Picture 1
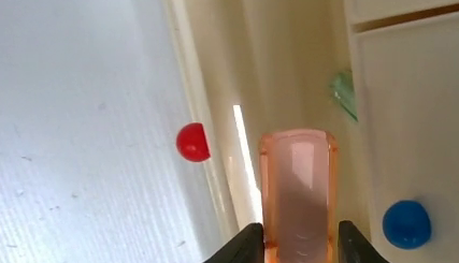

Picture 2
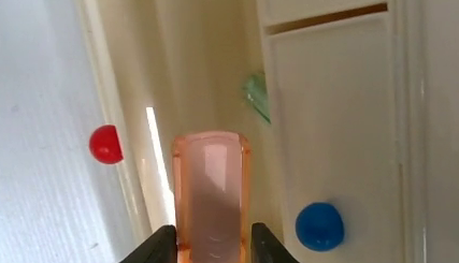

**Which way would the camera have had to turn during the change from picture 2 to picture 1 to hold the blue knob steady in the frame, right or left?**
right

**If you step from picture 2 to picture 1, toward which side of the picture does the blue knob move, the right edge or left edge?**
right edge

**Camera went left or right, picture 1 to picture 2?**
right

